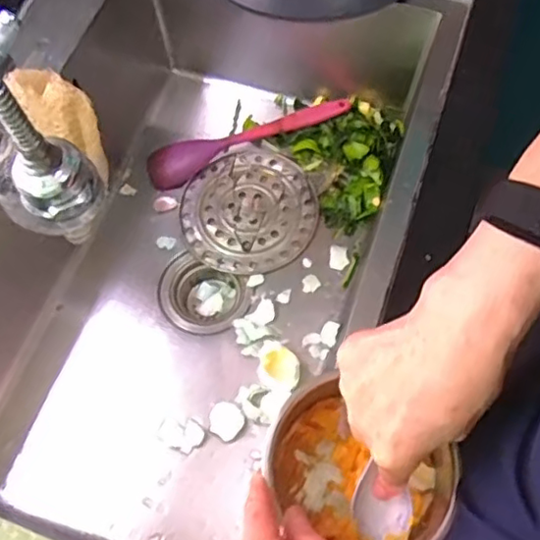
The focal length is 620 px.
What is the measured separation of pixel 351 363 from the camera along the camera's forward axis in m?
0.364

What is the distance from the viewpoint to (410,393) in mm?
338

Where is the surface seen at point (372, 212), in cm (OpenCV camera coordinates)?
(12.6, -7.0, 75.2)

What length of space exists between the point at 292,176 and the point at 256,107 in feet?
0.401

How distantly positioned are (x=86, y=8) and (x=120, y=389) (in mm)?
411

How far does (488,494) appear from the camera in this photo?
0.343m

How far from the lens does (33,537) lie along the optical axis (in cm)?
44.8

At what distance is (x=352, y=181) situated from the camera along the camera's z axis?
76.2 centimetres

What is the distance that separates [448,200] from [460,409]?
267mm

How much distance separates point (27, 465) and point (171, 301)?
22.6 cm

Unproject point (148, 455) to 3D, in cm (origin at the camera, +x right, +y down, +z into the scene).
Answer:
(-12.7, 19.4, 65.5)

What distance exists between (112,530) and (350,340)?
38.6 centimetres

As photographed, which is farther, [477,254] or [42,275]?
[42,275]

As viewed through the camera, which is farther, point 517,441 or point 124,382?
point 124,382

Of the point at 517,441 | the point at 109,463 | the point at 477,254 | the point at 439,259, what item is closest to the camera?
the point at 477,254

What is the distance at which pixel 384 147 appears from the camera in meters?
0.766

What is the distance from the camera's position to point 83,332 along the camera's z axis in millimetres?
727

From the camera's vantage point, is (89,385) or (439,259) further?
(89,385)

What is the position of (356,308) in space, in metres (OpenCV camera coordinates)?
(0.075, 0.033, 0.531)

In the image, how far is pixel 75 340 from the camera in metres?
0.730

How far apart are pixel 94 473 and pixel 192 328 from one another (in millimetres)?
183

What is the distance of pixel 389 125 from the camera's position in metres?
0.793

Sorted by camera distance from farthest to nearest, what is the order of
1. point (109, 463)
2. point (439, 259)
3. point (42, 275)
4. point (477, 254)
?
1. point (42, 275)
2. point (109, 463)
3. point (439, 259)
4. point (477, 254)
